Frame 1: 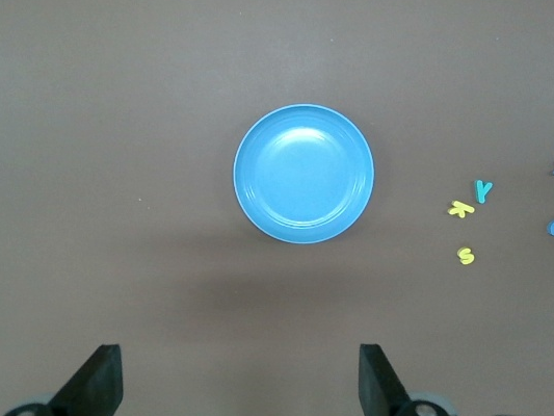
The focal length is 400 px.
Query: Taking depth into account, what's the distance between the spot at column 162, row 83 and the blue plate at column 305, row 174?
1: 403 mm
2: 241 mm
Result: 2
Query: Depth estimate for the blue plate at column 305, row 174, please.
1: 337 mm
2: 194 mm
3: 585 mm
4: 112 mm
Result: 3
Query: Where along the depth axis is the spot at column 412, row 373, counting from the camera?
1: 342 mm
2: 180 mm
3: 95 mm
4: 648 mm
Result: 4
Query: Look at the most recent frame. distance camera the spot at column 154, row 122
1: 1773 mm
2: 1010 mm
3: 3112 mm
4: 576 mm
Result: 4
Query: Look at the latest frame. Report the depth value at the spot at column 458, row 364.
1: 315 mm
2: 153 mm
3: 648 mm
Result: 3
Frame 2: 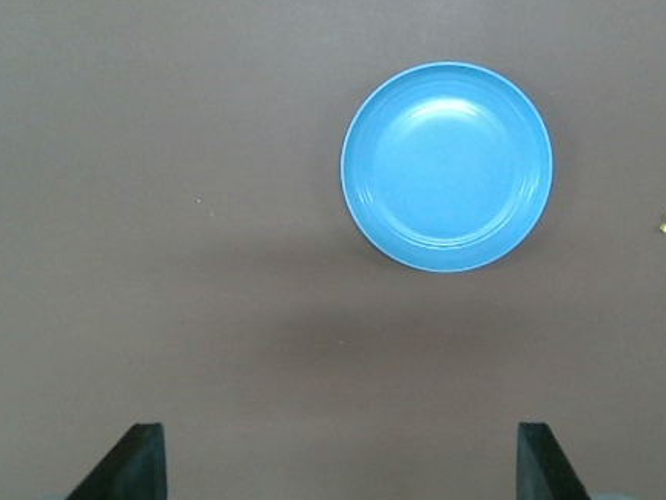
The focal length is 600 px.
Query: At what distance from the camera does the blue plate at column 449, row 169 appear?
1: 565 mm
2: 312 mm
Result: 1
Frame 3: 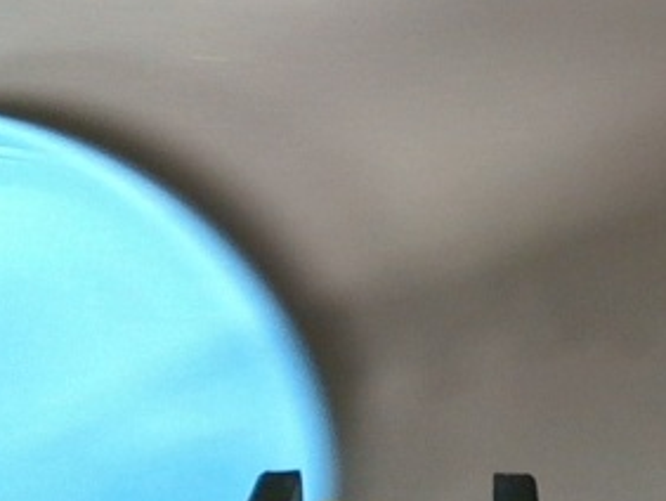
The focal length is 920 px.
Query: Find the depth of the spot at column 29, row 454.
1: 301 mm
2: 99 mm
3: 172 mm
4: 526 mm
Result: 1
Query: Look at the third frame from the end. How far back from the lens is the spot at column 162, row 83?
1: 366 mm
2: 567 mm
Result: 2
